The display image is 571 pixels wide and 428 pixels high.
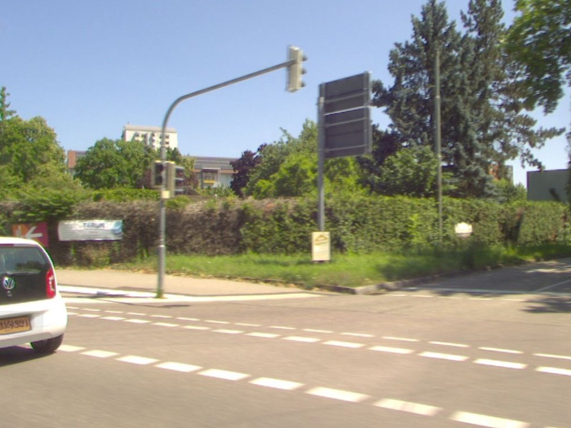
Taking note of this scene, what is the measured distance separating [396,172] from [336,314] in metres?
17.1

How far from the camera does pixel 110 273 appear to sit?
18.7 meters

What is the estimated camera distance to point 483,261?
66.0 feet

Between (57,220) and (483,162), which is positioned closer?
(57,220)

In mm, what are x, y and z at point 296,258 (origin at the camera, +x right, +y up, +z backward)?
(415, -1514, -20075)

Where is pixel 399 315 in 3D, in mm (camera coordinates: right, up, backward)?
(2132, -1819, -10294)

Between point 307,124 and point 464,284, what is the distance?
36.6 metres

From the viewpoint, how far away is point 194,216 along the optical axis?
20523mm

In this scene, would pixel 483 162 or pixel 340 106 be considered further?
pixel 483 162

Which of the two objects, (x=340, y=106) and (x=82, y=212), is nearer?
(x=340, y=106)

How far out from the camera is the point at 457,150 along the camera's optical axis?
29425 mm

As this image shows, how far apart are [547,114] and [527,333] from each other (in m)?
15.2

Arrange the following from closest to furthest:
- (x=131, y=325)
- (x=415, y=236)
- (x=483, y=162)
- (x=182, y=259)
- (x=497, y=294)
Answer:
(x=131, y=325)
(x=497, y=294)
(x=182, y=259)
(x=415, y=236)
(x=483, y=162)

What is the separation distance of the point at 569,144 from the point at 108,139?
189 feet

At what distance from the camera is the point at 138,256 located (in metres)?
20.3

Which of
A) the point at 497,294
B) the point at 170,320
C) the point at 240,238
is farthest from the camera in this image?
the point at 240,238

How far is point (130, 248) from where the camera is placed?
807 inches

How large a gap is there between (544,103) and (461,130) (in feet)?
33.0

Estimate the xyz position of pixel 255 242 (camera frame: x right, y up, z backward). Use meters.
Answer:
(-1.09, -1.00, -20.82)

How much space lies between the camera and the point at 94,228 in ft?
66.9

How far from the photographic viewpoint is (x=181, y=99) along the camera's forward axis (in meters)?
13.5

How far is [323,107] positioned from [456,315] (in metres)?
9.31

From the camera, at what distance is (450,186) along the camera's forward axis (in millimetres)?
29214
